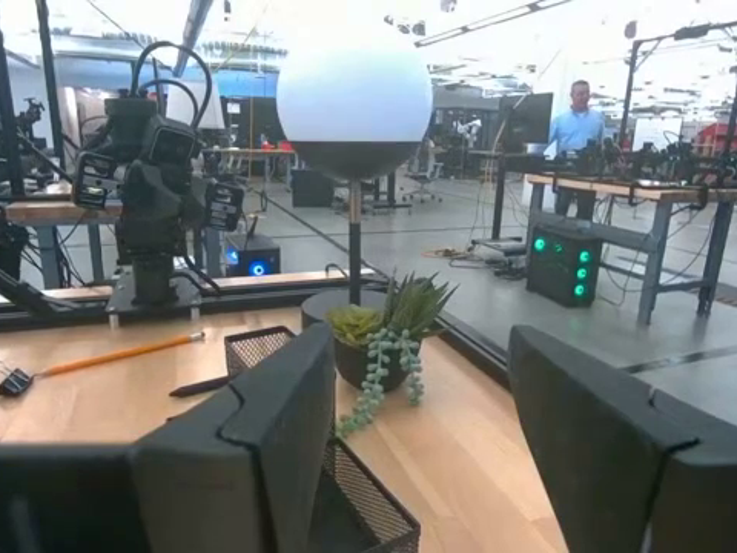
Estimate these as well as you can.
depth check: point (495, 523) vs point (36, 397), which is farther
[A] point (495, 523)
[B] point (36, 397)
B
camera to point (290, 384) distance pls
[A] 11.4 centimeters
[B] 3.7 centimeters
[C] 5.4 centimeters
[D] 7.8 centimeters
D
Distance of point (97, 298) from the lens?
[A] 34.5 centimeters
[B] 73.5 centimeters
B
Who is nearer to the camera, point (399, 360) or point (100, 54)?
[A] point (100, 54)
[B] point (399, 360)
B
Report the depth value at point (335, 25).
[A] 283.2 centimeters
[B] 61.0 centimeters
[C] 131.5 centimeters
[D] 28.3 centimeters
B
